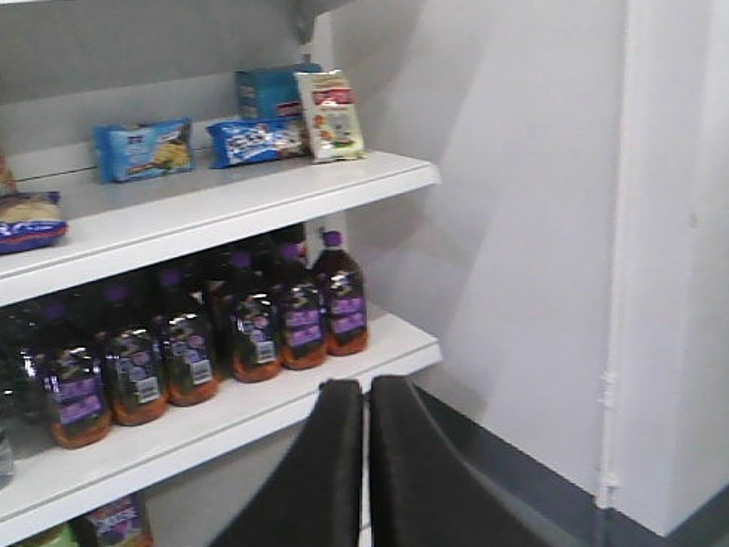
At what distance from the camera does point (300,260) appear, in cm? 120.6 cm
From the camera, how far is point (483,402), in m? 1.536 m
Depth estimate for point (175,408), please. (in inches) 43.2 in
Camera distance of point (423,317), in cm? 161.6 cm
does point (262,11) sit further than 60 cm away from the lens Yes
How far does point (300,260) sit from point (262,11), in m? 0.471 m
